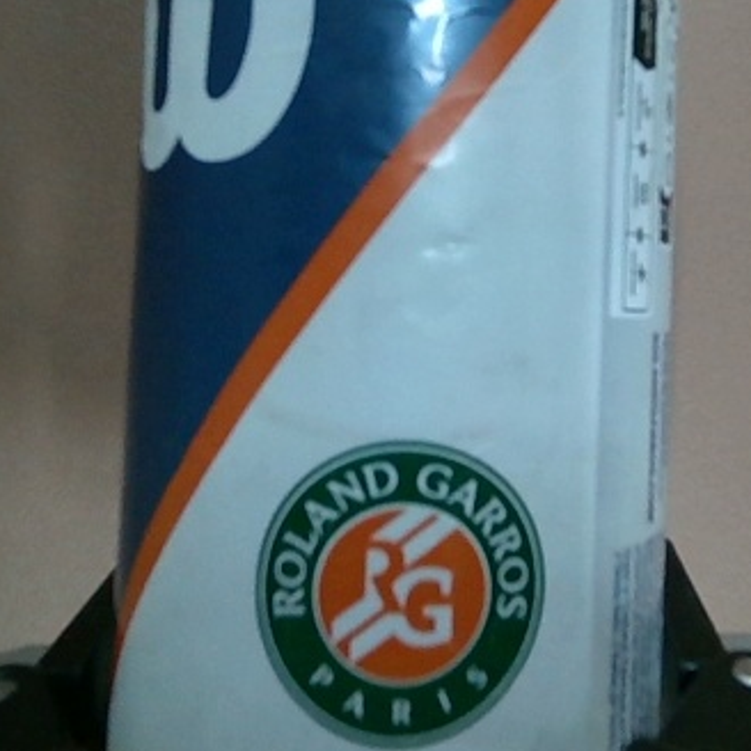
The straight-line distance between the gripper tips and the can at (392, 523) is 3.2 in.
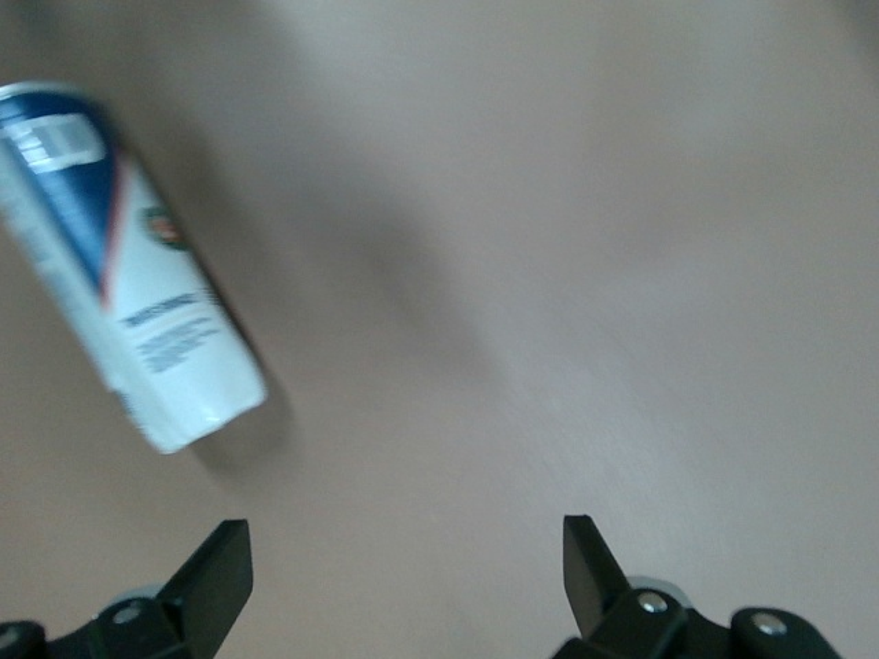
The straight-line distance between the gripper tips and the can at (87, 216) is 9.4 in.
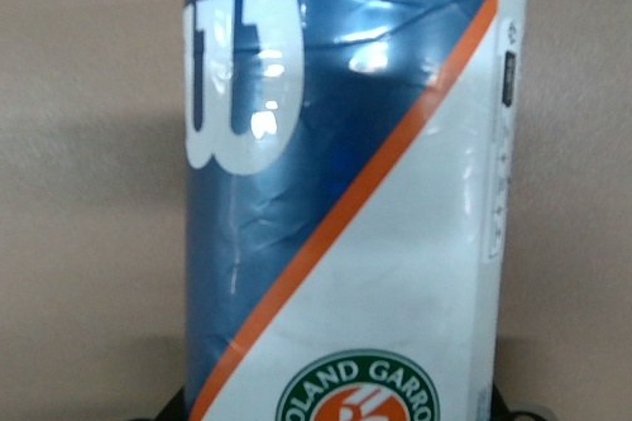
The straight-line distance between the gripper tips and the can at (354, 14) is 4.9 in.
